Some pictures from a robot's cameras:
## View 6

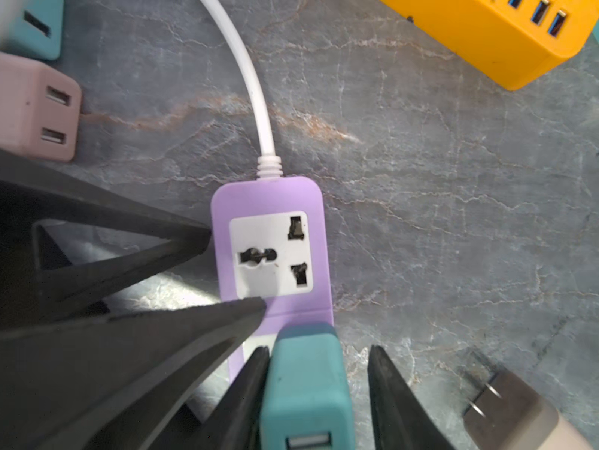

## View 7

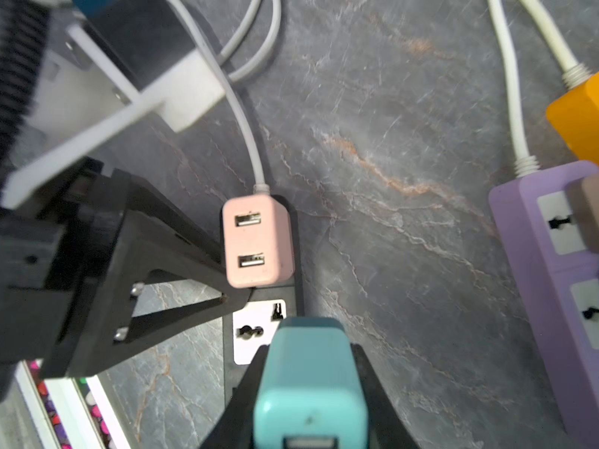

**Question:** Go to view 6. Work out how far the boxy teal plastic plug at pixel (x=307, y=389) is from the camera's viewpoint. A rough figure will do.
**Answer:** Close to 0.07 metres.

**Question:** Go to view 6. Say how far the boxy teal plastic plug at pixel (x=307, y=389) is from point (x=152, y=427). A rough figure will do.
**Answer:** Estimated: 0.05 metres.

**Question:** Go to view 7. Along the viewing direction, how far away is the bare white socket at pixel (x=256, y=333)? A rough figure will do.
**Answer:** About 0.16 metres from the camera.

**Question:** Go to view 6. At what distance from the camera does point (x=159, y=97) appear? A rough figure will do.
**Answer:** That's 0.14 metres.

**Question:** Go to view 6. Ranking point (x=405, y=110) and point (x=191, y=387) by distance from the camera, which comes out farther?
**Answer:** Point (x=405, y=110) sits farther back.

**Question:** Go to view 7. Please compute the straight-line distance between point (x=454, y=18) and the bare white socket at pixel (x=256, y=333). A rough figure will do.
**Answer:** Around 0.27 metres.

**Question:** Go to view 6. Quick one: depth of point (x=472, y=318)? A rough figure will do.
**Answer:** That's 0.14 metres.

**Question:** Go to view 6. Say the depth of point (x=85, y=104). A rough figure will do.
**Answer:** 0.14 metres, roughly.

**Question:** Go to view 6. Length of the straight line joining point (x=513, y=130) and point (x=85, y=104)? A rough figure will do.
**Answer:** 0.24 metres or so.

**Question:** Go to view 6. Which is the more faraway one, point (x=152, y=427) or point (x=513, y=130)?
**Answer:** I'd go with point (x=513, y=130).

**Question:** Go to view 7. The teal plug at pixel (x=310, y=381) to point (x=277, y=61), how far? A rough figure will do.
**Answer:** approx 0.23 metres

